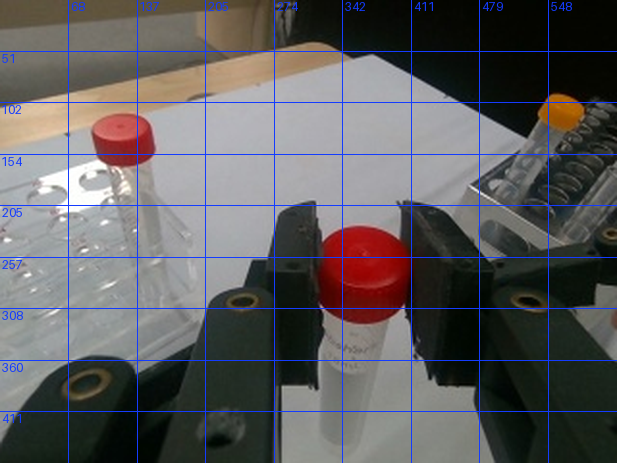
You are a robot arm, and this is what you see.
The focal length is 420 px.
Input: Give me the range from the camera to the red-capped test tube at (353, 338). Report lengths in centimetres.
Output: 9.7
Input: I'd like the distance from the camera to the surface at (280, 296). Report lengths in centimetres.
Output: 7.7
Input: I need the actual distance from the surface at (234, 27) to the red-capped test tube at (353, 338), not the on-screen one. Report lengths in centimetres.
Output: 206.9
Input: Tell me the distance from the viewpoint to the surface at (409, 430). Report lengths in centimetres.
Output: 21.8
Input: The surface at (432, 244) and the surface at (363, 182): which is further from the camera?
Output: surface at (363, 182)
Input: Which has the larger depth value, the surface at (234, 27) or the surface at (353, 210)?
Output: surface at (234, 27)
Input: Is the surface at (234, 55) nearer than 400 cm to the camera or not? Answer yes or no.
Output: Yes
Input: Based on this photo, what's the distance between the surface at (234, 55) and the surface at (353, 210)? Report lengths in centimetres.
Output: 190.0
